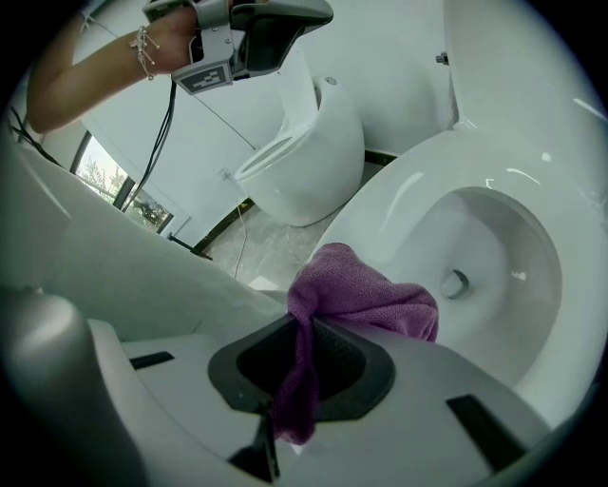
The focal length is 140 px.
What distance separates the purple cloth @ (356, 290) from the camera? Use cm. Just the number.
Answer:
10.0
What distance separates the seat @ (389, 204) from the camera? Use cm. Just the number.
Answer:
15.3
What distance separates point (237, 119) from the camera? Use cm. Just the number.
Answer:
85.4
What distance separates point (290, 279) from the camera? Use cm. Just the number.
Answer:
71.2
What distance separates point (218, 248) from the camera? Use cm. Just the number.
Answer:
120.4
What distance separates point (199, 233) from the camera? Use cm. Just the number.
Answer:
127.1
